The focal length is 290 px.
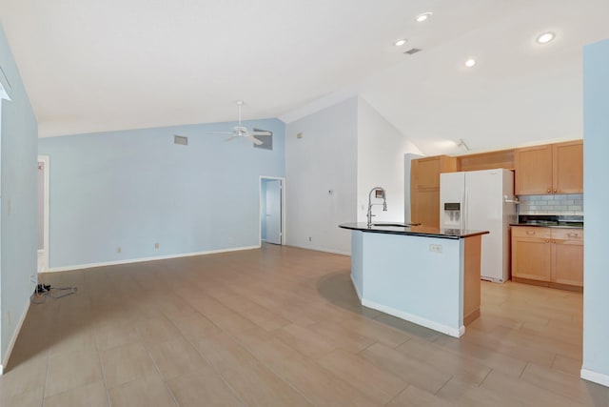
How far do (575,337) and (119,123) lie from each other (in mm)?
6662

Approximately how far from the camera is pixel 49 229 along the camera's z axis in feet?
16.4

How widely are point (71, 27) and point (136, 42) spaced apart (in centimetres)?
46

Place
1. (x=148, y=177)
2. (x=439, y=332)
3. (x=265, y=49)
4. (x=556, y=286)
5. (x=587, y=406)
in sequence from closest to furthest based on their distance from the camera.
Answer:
1. (x=587, y=406)
2. (x=439, y=332)
3. (x=265, y=49)
4. (x=556, y=286)
5. (x=148, y=177)

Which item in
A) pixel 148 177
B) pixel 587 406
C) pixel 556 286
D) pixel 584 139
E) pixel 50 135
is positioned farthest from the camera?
pixel 148 177

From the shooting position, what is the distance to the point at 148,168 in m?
6.02

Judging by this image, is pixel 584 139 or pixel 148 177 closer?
pixel 584 139

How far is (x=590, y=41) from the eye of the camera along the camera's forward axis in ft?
12.8

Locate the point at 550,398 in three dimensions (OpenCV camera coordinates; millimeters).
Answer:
(1484, 1176, 1727)

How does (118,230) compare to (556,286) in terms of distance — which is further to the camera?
(118,230)

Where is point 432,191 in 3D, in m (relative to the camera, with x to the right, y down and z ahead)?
(2.42, -0.23, 5.41)

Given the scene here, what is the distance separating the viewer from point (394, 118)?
267 inches

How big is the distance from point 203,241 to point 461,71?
619 cm

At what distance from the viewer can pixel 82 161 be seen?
5277 millimetres

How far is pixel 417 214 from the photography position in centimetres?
571

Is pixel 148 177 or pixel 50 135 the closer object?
pixel 50 135

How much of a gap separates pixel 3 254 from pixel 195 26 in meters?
2.27

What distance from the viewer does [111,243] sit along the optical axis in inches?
221

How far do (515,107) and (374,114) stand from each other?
270 cm

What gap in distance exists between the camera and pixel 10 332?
2352 mm

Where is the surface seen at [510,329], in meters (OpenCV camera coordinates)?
(1.95, 1.19, 2.71)

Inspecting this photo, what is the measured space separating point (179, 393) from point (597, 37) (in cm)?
611

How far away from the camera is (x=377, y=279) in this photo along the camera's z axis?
3.18 m
